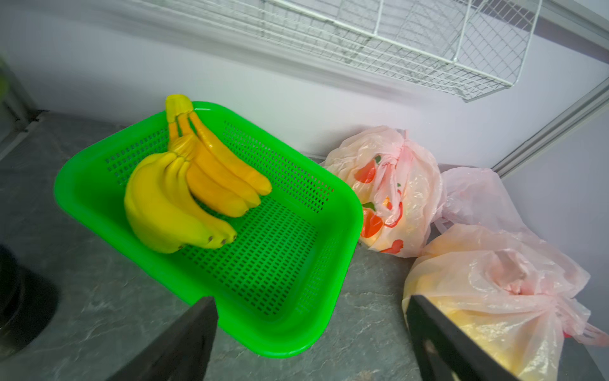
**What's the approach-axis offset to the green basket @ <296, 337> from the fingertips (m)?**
0.076

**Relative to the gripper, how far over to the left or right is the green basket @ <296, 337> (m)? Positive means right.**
-0.011

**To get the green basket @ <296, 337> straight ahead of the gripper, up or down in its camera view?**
down

